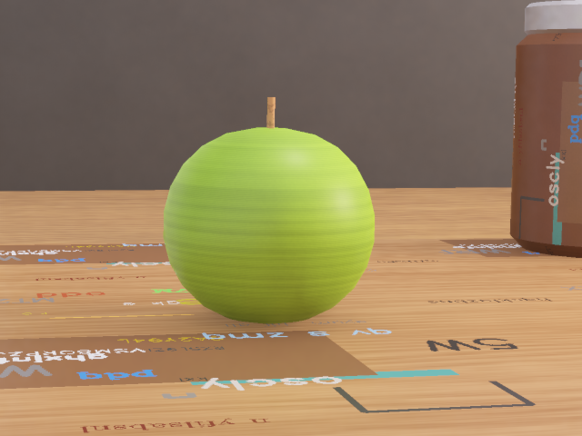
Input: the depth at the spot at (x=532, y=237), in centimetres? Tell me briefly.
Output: The z-distance from the camera to the spot at (x=532, y=237) is 62.5 centimeters.
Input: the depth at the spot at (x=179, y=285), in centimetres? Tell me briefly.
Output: The z-distance from the camera to the spot at (x=179, y=285) is 51.4 centimeters.
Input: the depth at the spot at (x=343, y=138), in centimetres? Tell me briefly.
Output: The z-distance from the camera to the spot at (x=343, y=138) is 101.2 centimeters.
